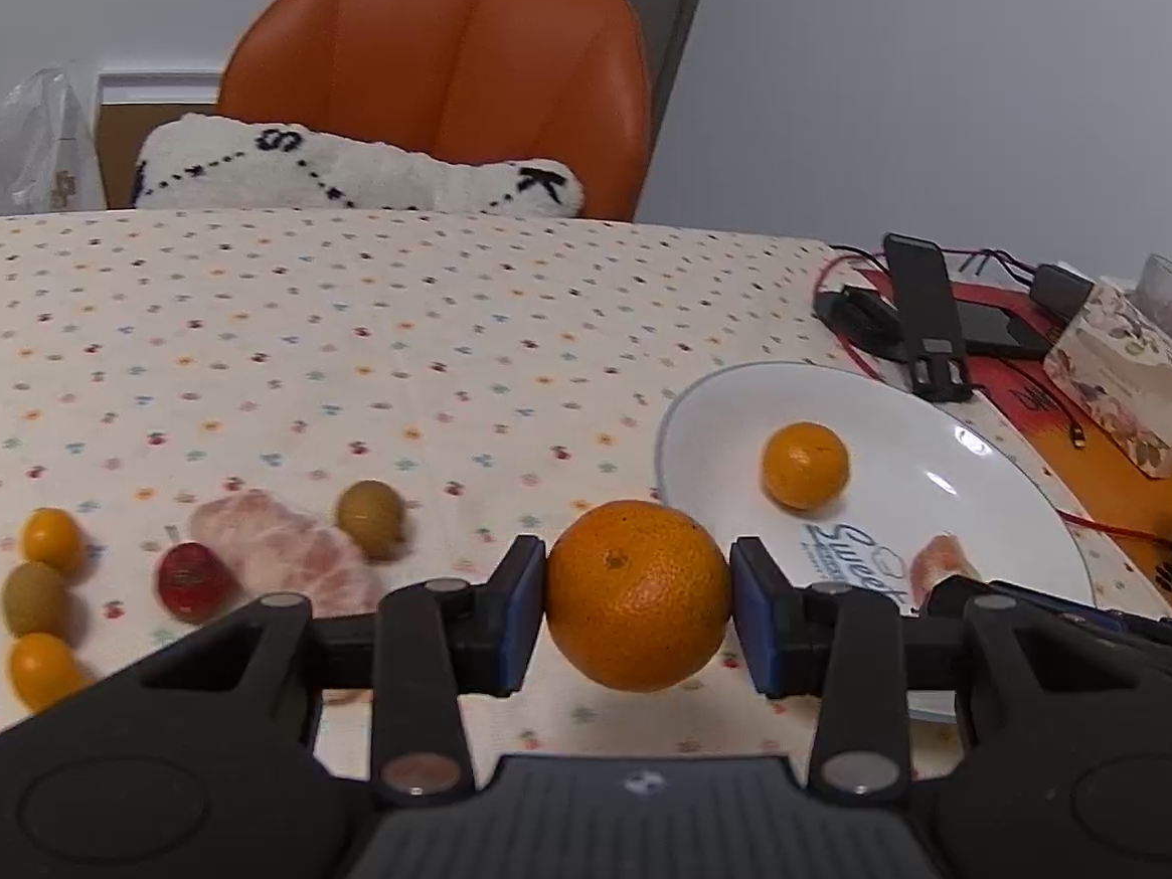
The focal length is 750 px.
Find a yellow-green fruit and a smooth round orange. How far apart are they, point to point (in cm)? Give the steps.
Yellow-green fruit: at (33, 591), depth: about 16.6 cm
Smooth round orange: at (637, 582), depth: about 13.4 cm
Difference across the image: about 18.8 cm
Depth difference = 16.6 - 13.4 = 3.2 cm
Distance = sqrt(difference across the image^2 + depth difference^2) = sqrt(18.8^2 + 3.2^2) = 19.1 cm
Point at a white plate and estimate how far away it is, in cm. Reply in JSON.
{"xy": [928, 478], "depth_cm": 35.7}
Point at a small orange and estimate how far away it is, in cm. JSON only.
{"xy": [49, 537], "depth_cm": 18.6}
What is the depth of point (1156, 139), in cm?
75.9
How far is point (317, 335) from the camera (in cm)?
34.9
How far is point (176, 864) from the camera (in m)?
0.04
